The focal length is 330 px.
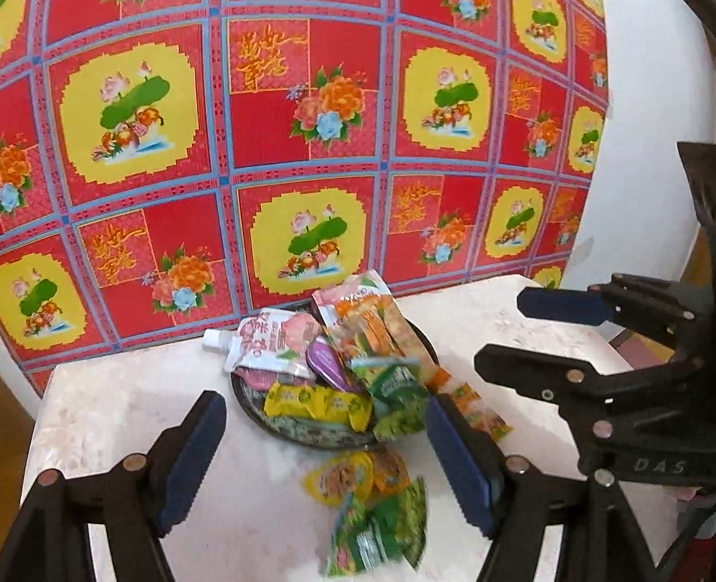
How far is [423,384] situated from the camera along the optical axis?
21.4cm

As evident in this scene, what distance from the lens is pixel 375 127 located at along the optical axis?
0.272m

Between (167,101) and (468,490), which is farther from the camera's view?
(167,101)

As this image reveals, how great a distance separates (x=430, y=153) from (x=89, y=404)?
41.1 cm

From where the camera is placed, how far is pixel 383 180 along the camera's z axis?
1.002 ft

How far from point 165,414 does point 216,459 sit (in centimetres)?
6.5

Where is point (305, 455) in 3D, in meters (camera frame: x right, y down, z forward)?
(-0.035, 0.117, 0.210)

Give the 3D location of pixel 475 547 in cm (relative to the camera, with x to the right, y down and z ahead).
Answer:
(8.2, 16.3, 15.4)

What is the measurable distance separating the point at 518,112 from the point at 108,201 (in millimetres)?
438

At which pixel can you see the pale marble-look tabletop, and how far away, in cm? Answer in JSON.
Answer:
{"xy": [124, 399], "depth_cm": 22.3}

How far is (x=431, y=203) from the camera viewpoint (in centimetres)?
34.4

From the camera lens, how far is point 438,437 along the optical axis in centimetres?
9.8

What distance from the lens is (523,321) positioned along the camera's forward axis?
354mm

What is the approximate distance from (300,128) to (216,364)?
0.221 metres

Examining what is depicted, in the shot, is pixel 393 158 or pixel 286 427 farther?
pixel 393 158

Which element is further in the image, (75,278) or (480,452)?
(75,278)

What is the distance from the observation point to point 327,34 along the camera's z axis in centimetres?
20.7

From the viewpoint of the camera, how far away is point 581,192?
44.6 cm
